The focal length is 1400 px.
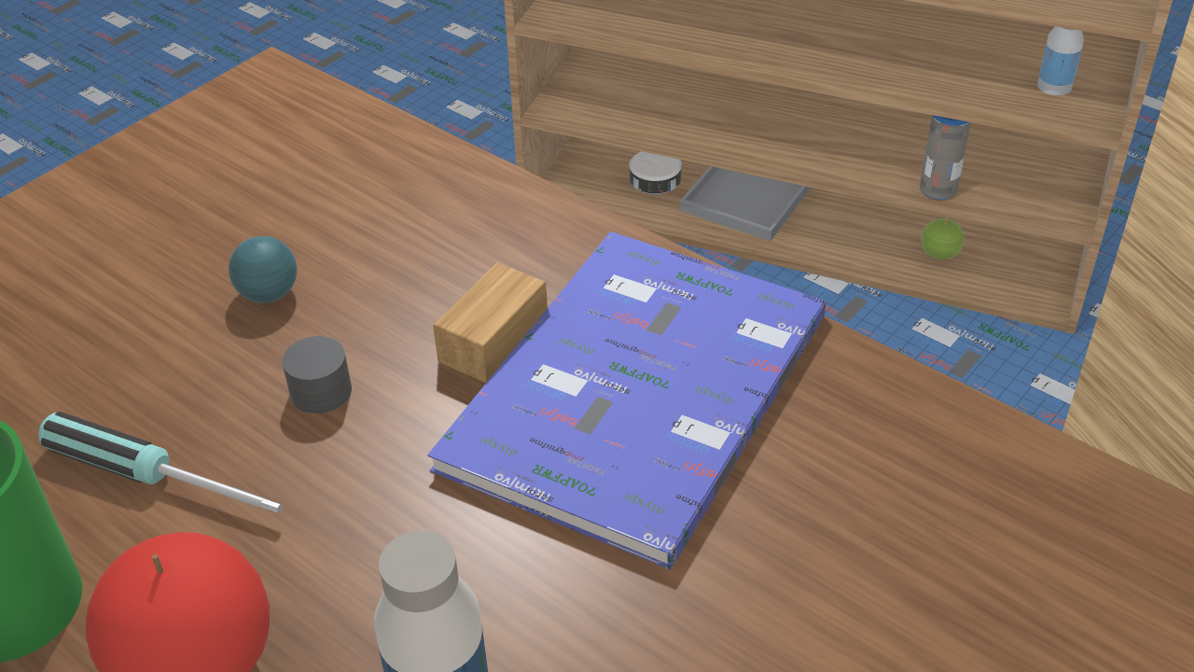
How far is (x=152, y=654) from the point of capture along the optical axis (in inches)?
23.23

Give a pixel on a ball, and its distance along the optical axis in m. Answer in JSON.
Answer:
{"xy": [262, 269], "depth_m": 0.812}

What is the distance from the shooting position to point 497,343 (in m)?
0.779

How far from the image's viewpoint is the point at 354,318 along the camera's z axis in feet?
2.715

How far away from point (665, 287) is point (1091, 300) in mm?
1424

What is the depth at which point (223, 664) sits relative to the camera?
1.979 feet

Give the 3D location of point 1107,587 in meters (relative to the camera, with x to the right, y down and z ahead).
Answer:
(0.247, 0.122, 0.676)

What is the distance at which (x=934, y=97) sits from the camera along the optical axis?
6.143ft

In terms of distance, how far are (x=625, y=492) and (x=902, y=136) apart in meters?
1.490

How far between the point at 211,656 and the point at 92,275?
348mm

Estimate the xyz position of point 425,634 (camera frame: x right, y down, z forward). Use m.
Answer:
(-0.068, 0.118, 0.551)

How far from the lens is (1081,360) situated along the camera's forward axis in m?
1.975

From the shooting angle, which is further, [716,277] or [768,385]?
[716,277]

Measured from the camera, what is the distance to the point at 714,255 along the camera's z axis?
215.9cm

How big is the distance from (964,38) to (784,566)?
1.459 meters

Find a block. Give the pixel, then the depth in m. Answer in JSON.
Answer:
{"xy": [489, 321], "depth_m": 0.779}

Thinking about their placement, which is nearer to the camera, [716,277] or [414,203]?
[716,277]

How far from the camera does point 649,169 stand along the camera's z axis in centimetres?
224.4

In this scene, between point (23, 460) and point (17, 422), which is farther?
point (17, 422)
